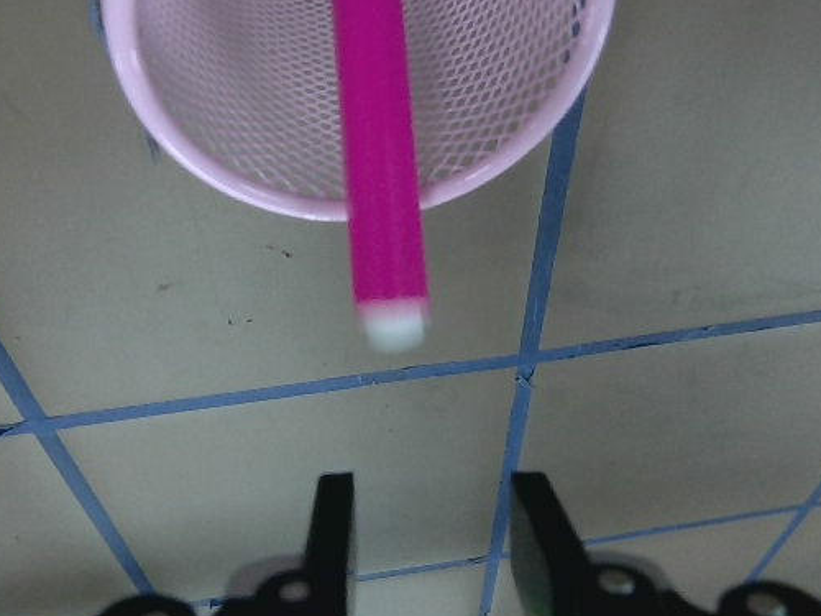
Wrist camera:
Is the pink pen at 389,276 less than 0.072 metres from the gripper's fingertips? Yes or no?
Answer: Yes.
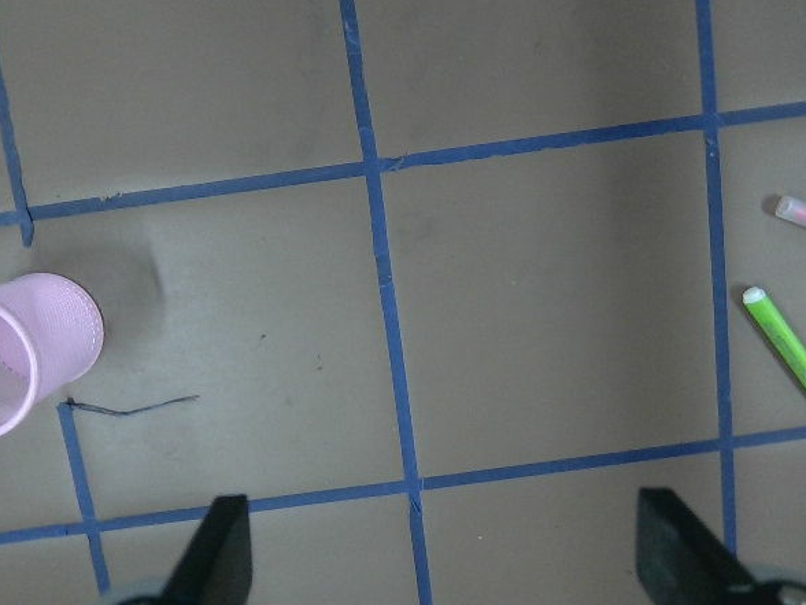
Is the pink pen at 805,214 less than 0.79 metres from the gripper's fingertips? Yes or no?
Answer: Yes.
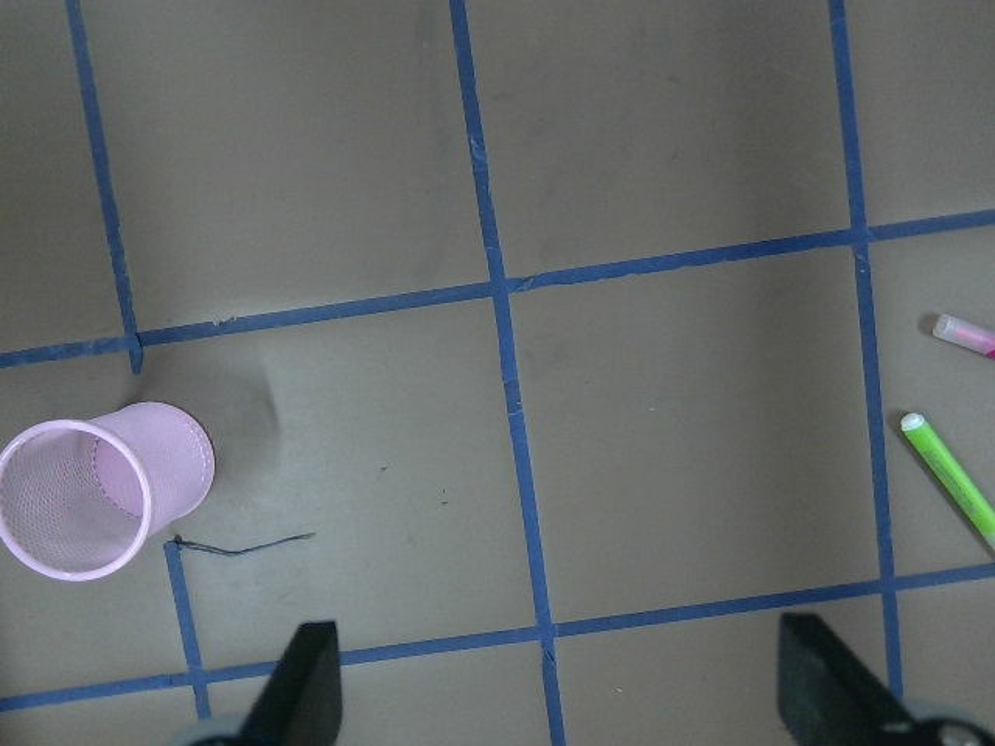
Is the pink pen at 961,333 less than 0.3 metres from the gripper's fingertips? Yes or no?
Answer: No.
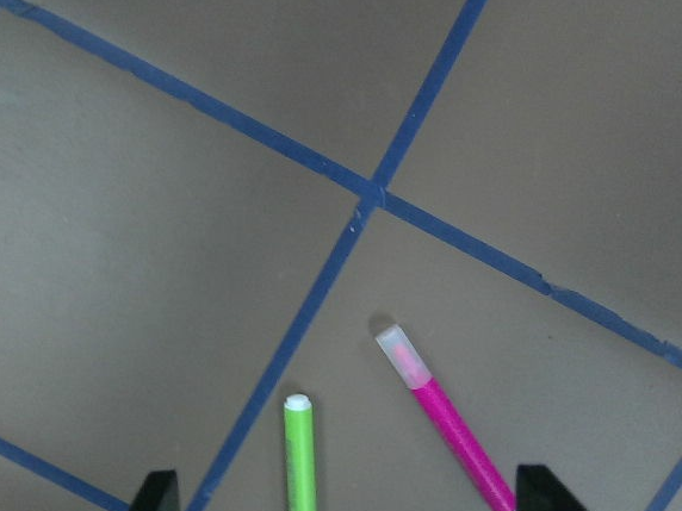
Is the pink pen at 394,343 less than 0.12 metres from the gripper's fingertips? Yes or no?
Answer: No.
